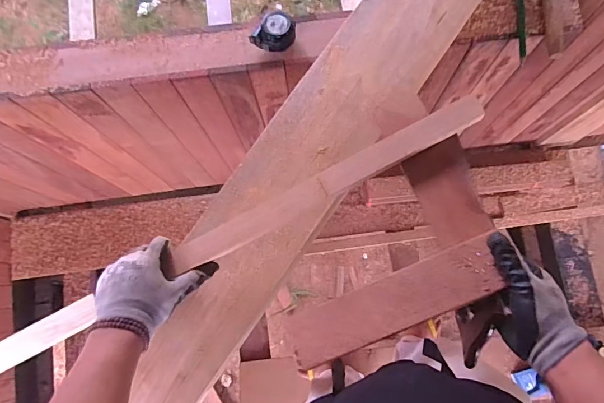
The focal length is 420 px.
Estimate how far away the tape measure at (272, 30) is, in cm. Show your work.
Edges: (289, 15), (263, 50)
Real span ≈ 7.2 cm
Apparent span = sqrt((289 - 263)^2 + (50 - 15)^2) = 44 px
Depth = focal length * real span / apparent span = 420 * 7.2 / 44 = 68.7 cm
